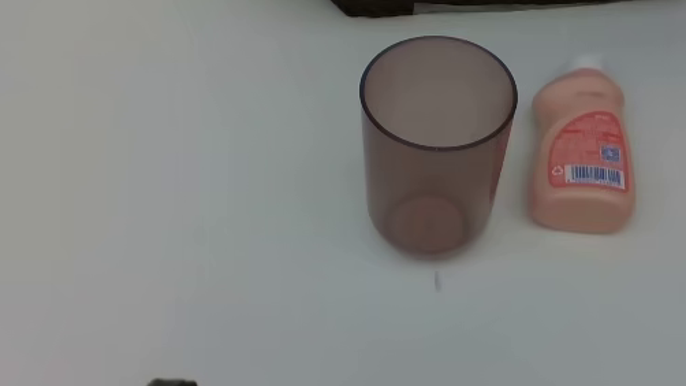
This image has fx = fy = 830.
Tell me the distance from the viewpoint to the pink bottle at <582, 188>. (Unit: inches) Round it.
Answer:
16in or so.
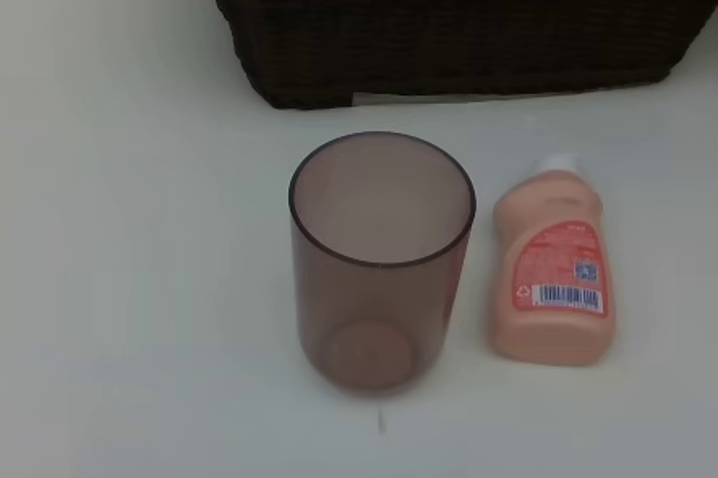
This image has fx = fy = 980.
Tell me the distance from the viewpoint to the pink bottle at <553, 311>. (Unit: inches) Round it.
Answer:
16in or so.
